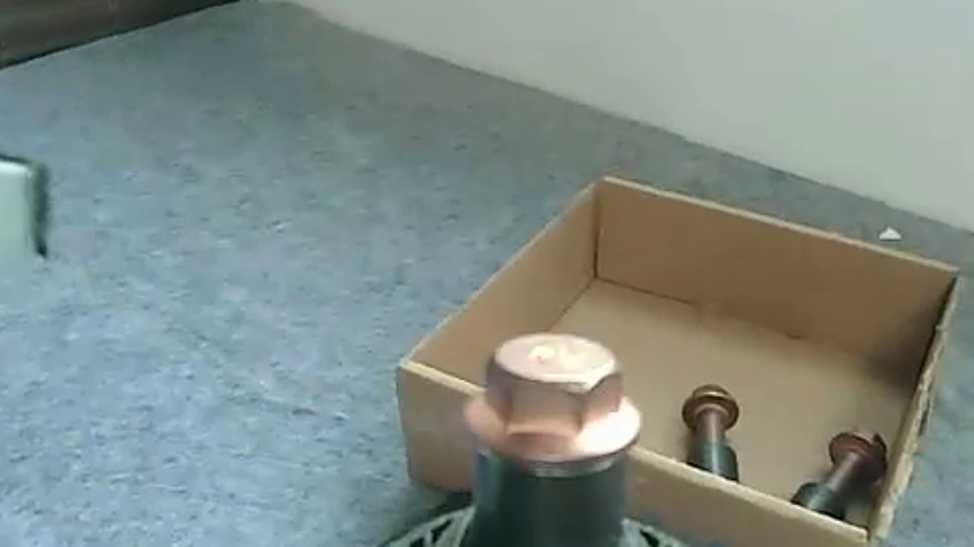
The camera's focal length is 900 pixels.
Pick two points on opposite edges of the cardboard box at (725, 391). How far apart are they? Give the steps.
Physical size ≈ 15.7 cm
Opposite edges: (482, 289), (910, 469)
Size in the image = √((910 − 482)² + (469 − 289)²) = 464 px
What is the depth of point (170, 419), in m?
0.344
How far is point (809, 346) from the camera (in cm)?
37.9
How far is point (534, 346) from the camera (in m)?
0.109
